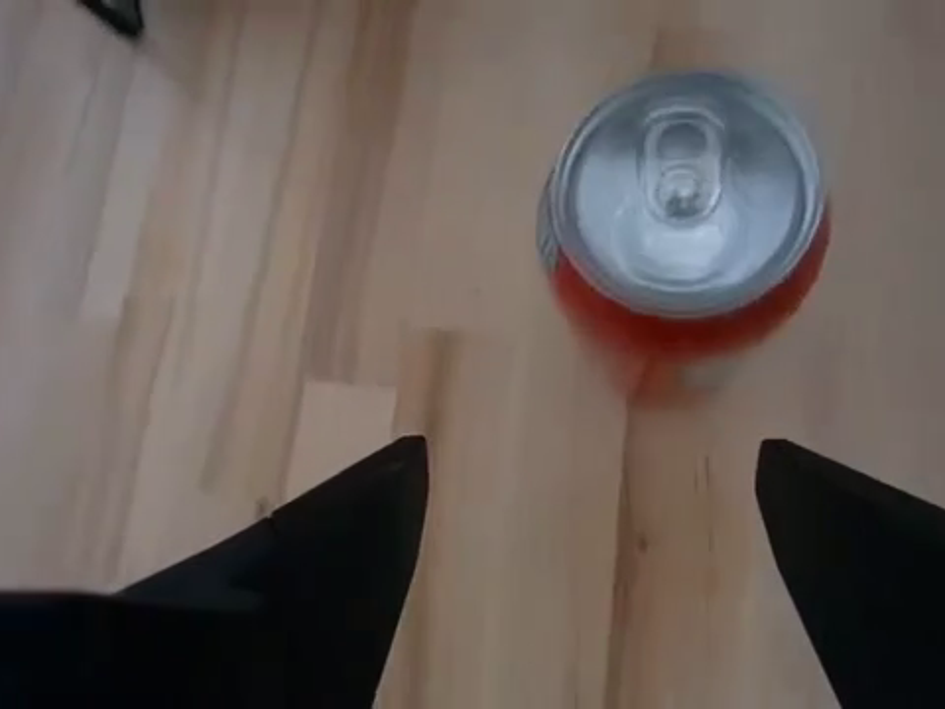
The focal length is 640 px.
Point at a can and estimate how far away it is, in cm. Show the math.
Location: (682, 227)
Edge pixels: (569, 314), (804, 128)
Apparent span = sqrt((804 - 569)**2 + (314 - 128)**2) = 300 px
True span ~ 6.2 cm
Depth = focal length * true span / apparent span = 640 * 6.2 / 300 = 13.2 cm
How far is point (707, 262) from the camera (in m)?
0.129
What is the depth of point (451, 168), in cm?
27.6
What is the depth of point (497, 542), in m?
0.243
